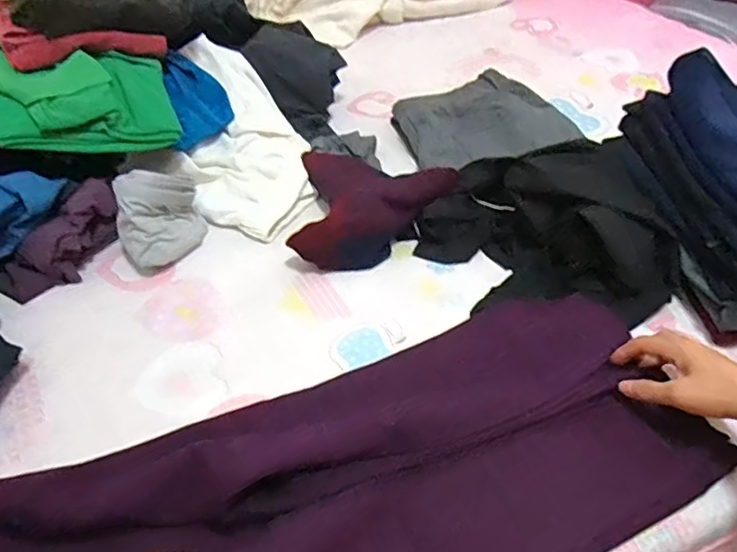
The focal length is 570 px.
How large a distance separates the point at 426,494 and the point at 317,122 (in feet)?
2.130

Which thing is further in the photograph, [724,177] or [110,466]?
[724,177]

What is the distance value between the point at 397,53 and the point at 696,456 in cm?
97.8

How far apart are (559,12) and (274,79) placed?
73.9 cm

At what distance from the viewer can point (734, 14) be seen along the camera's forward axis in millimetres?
1352

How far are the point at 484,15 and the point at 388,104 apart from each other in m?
0.478

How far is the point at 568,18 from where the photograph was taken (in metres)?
1.275

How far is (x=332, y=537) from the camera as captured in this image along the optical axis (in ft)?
1.494

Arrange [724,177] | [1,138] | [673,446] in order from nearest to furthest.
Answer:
1. [673,446]
2. [724,177]
3. [1,138]

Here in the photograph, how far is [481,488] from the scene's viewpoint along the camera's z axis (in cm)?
48.3

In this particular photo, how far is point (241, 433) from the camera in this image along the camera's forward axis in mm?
503

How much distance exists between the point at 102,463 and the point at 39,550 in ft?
0.246

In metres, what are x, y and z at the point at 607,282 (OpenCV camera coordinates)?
(0.263, 0.007, 0.630)

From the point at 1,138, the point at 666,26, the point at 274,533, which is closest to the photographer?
the point at 274,533

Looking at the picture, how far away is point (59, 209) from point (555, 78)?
856mm

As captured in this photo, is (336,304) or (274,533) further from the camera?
(336,304)

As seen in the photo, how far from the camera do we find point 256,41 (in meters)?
0.968

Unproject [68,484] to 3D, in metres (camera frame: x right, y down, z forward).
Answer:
(-0.253, 0.176, 0.481)

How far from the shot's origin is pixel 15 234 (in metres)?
0.713

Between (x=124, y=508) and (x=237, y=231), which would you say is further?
(x=237, y=231)

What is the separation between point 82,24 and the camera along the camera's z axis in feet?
2.629

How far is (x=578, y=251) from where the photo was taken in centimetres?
64.0

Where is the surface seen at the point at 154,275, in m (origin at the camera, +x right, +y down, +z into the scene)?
(-0.274, -0.001, 0.731)
